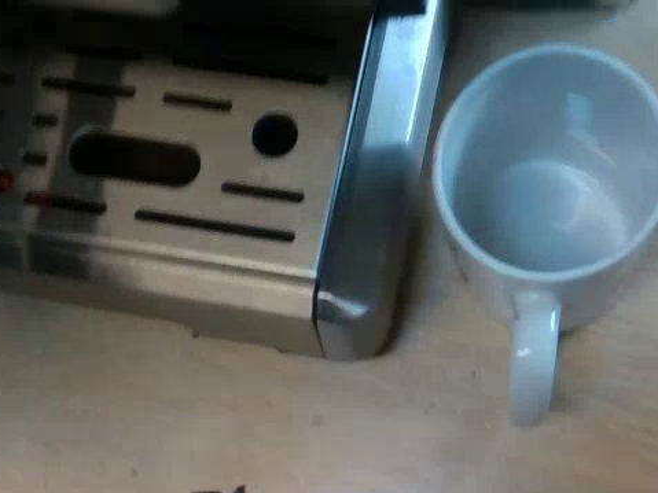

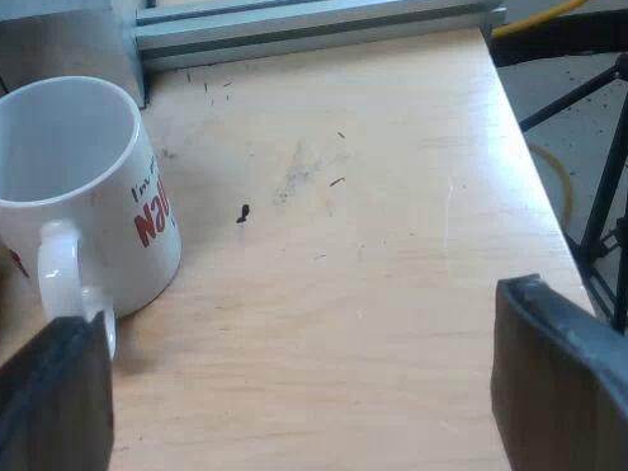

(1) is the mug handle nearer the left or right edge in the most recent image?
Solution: Left
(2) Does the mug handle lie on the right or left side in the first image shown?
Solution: Right
